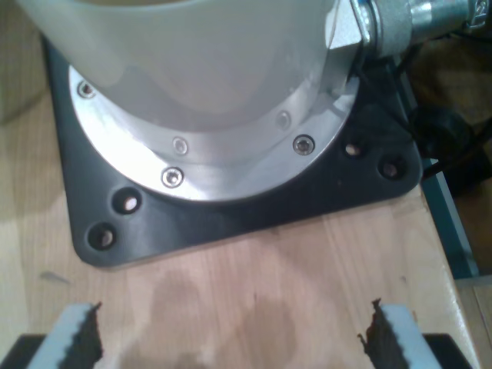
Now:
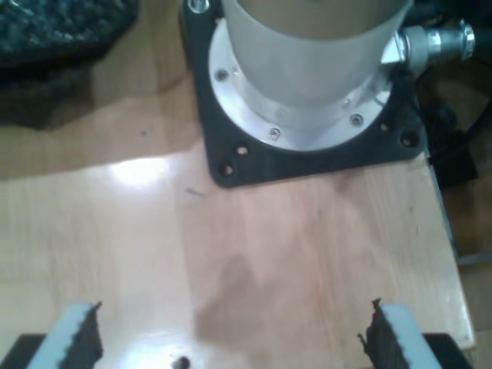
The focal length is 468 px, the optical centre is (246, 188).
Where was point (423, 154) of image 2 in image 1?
[417, 188]
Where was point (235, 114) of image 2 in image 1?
[111, 149]
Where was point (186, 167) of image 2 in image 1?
[43, 238]
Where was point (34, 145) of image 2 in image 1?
out of view
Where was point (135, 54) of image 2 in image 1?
out of view
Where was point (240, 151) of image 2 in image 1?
[128, 204]
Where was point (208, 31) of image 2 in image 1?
hidden
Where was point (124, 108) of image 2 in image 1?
out of view
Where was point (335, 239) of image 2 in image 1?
[284, 340]
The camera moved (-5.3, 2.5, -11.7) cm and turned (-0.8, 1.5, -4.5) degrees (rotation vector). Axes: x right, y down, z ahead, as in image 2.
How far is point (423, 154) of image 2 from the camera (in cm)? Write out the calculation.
Match in image 1: (417, 188)
Lens distortion: small
Without the rotation = (417, 188) rotated by (0.8, -1.5, 4.5) degrees = (403, 194)
Parallax in y = 194 - 154 = 40 px
Pixels from centre = 194 - 188 = 6 px
Depth = (focal length * move down - pixels from centre * move ahead) / parallax = (468 * 2.5 - 6 * (-11.7)) / 40 = (1170 - (-70.2)) / 40 = 1240.2 / 40 = 31.0 cm
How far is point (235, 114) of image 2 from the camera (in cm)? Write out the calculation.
Match in image 1: (111, 149)
Lens distortion: small
Without the rotation = (111, 149) rotated by (0.8, -1.5, 4.5) degrees = (101, 131)
Parallax in x = 101 - 235 = -134 px
Pixels from centre = 101 - 246 = -145 px
Depth = (focal length * move right - pixels from centre * move ahead) / parallax = (468 * (-5.3) - (-145) * (-11.7)) / (-134) = (-2480.4 - 1696.5) / (-134) = -4176.9 / (-134) = 31.2 cm
